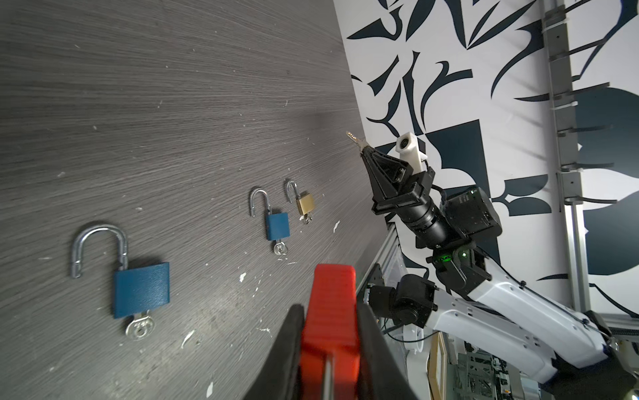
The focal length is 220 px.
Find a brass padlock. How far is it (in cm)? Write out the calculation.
Pixel: (305, 200)
Endpoints: (287, 180), (310, 212)
Span in pixels = sqrt((310 - 287)^2 + (212 - 180)^2) = 39 px
Real span: about 6.8 cm
Depth = focal length * real span / span in pixels = 220 * 6.8 / 39 = 38.4 cm
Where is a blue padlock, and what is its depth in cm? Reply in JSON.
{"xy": [140, 285], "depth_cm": 18.8}
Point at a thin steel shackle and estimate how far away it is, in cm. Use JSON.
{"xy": [78, 243], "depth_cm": 16.9}
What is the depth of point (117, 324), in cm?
18.3
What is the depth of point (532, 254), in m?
0.615
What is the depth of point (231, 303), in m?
0.266
